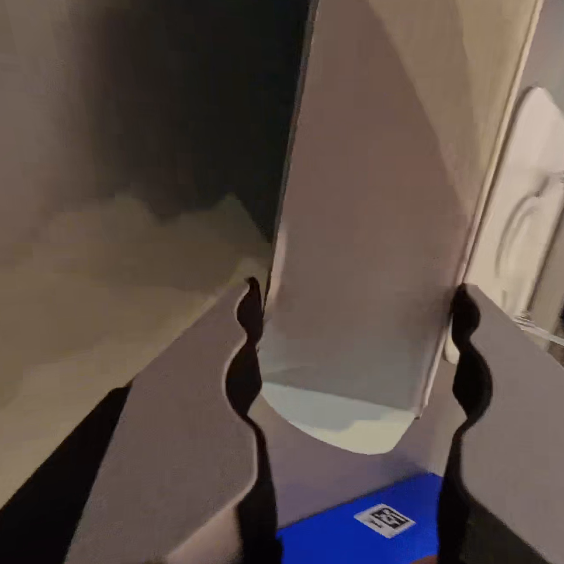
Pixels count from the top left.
**Question:** Could you estimate how far the box at pixel 404,136 is from the camera, in mm? Reply in plain English.
**Answer:** In camera coordinates, the box at pixel 404,136 has a depth of 118 mm.

**Question:** Which one's nearer, the small white sticker at pixel 385,521 or pixel 398,78? Reply in plain English.
**Answer:** Of the small white sticker at pixel 385,521 and pixel 398,78, nearest the camera position is pixel 398,78.

**Question:** Pick the nearer of pixel 419,427 and pixel 31,101. Reply in plain English.
**Answer:** Of pixel 419,427 and pixel 31,101, the camera is closer to pixel 31,101.

**Question:** How far apart are the small white sticker at pixel 385,521 and the box at pixel 404,136 in real space, point to point, in mm? Reply in plain English.
**Answer:** The box at pixel 404,136 lies at a distance from the small white sticker at pixel 385,521 of about 281 mm.

**Question:** I'd like to know which is nearer the camera: pixel 52,26 or pixel 358,103. Reply in plain English.
**Answer:** The nearer to the camera, of pixel 52,26 and pixel 358,103, is pixel 358,103.

